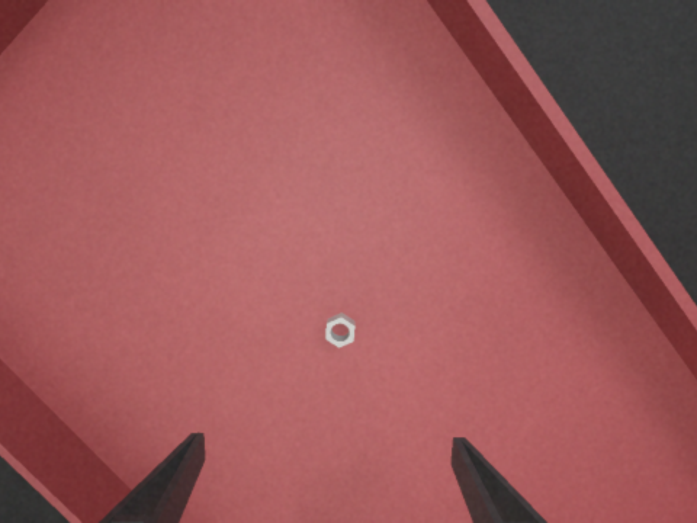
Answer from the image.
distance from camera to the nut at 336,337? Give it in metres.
Approximately 0.143 metres.

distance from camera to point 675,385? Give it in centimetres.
14.7 centimetres from the camera.

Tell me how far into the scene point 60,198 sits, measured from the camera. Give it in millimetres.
Roughly 137 millimetres.

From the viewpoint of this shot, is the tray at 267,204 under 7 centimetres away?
No

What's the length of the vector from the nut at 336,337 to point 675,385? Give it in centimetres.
I'd say 11.8 centimetres.

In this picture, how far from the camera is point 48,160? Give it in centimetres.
Close to 13.4 centimetres.

